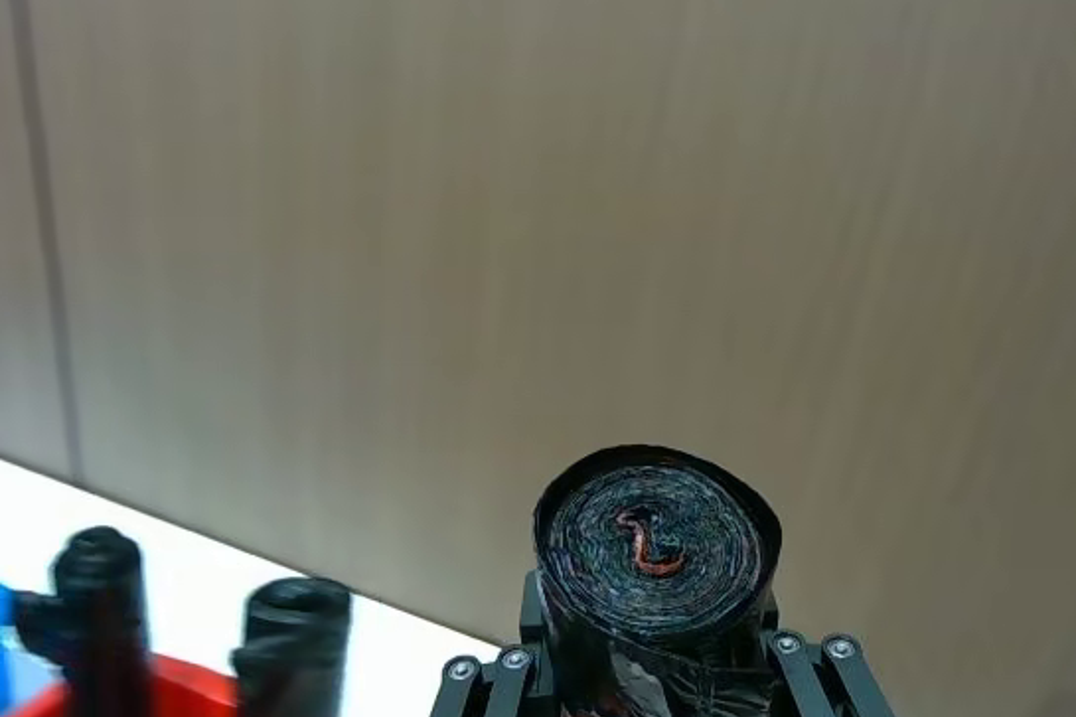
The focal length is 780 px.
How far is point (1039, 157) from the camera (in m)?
0.347
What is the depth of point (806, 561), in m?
0.458
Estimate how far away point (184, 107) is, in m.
0.486
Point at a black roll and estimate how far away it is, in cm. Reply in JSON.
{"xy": [656, 544], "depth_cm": 13.6}
